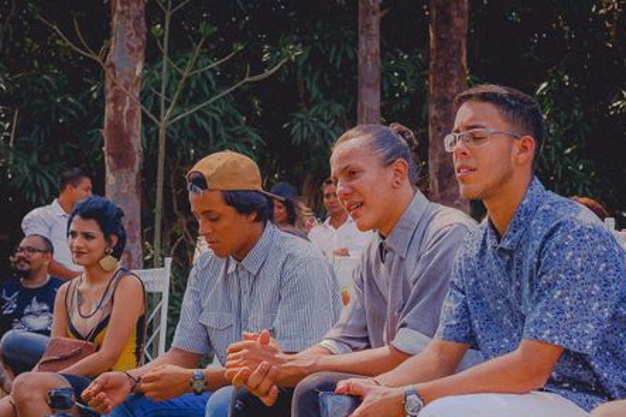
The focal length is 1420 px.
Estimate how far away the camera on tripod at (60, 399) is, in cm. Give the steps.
Opposite edges: (48, 401), (76, 401)
Physical span ~ 11.0 cm
Span in the image = 76 - 48 = 28 px
Distance from the camera = focal length * physical span / span in the image = 1420 * 11.0 / 28 = 557.9 cm
